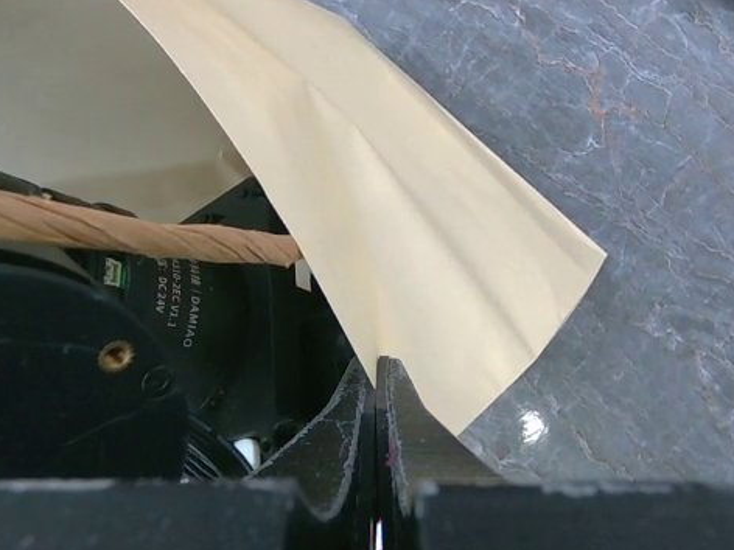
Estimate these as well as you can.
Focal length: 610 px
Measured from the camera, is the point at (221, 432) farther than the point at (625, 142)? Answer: no
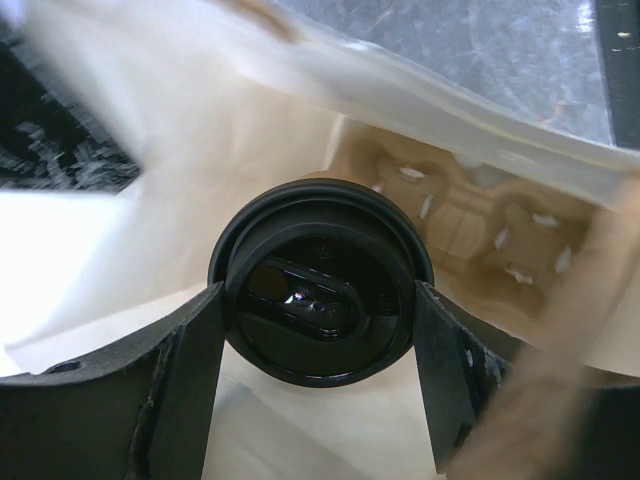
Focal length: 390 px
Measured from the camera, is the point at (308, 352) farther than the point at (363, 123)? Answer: no
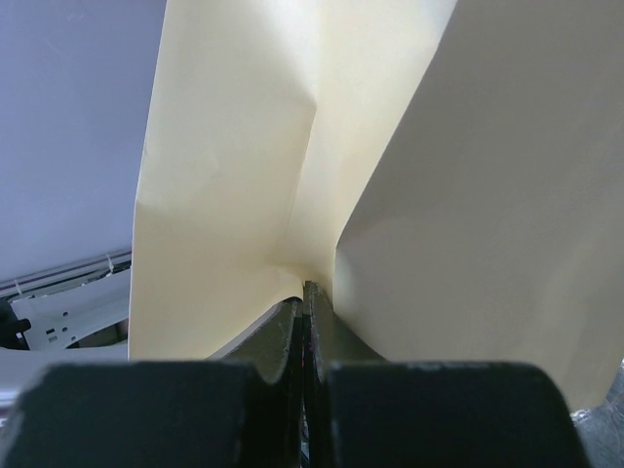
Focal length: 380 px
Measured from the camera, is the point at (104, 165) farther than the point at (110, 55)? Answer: yes
